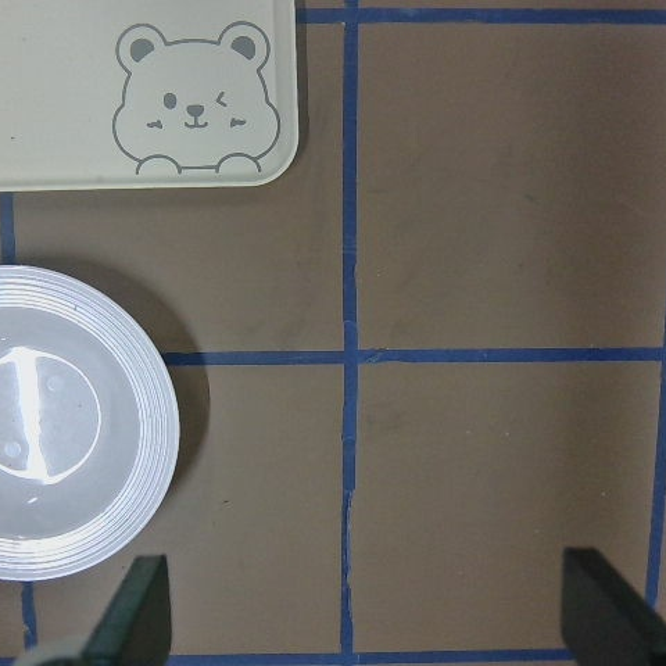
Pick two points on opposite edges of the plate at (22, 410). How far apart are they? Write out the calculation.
Real size ~ 22.3 cm
Edge pixels: (22, 267), (22, 579)
Size in the image = 579 - 267 = 312 px
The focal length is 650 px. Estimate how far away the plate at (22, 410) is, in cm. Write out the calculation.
Distance = focal length * real size / size in the image = 650 * 22.3 / 312 = 46.5 cm
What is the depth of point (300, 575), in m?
0.497
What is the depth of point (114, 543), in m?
0.465
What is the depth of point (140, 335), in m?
0.435
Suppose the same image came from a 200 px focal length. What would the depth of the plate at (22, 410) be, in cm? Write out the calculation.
Distance = focal length * real size / size in the image = 200 * 22.3 / 312 = 14.3 cm
